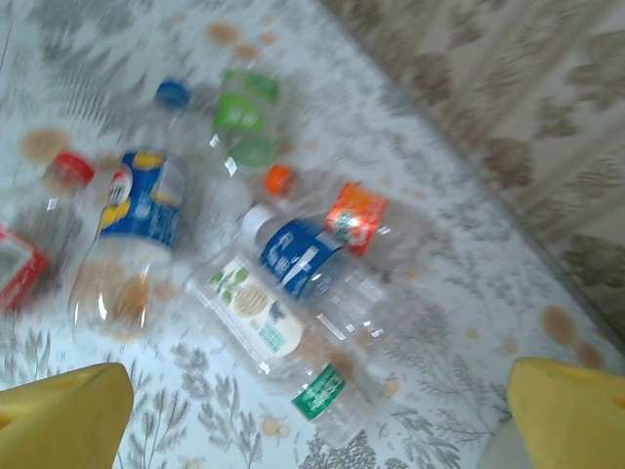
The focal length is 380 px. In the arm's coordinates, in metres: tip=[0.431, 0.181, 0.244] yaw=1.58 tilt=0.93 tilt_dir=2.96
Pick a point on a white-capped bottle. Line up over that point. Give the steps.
White-capped bottle: pixel (298, 256)
Spot straight below the gripper: (245, 411)
Gap right in the picture ≈ 0.028 m
Gap up in the picture ≈ 0.107 m
Picture right, in the arm's axes = (cos(yaw), sin(yaw)) = (cos(1.58), sin(1.58)) = (-0.009, 1.000)
Picture up, in the arm's axes = (-sin(yaw), cos(yaw)) = (-1.000, -0.009)
Move = gap right × picture right + gap up × picture up = 0.028 × (-0.009, 1.000) + 0.107 × (-1.000, -0.009) = (-0.107, 0.027) m
Target = tip + move = (0.431, 0.181) + (-0.107, 0.027) = (0.324, 0.208) m
Length of the move = √((-0.107)² + 0.027²) = 0.110 m
Lined up to begin with (within 0.02 m)? 0.110 ≥ 0.02, so no
